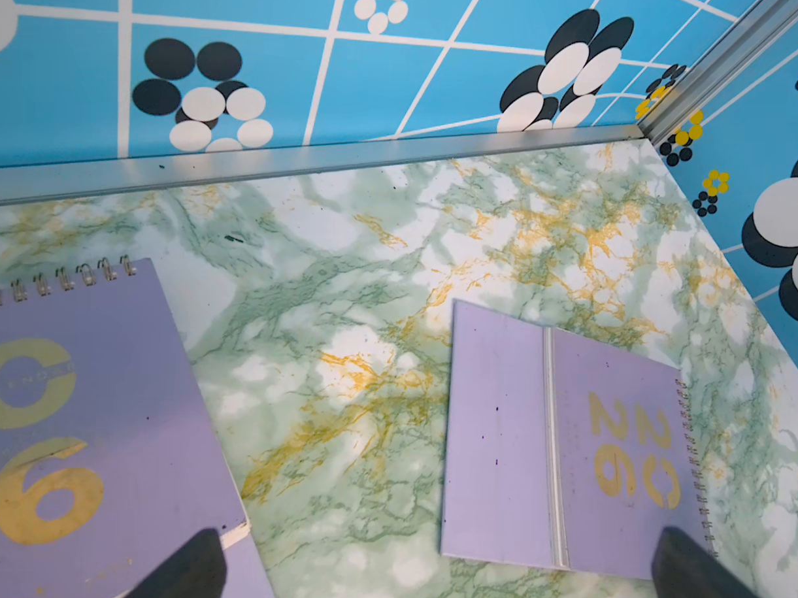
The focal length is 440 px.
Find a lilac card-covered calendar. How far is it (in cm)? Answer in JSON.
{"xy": [573, 475], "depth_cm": 30.2}
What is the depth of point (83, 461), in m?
0.178
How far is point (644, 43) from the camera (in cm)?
46.2
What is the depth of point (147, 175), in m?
0.269
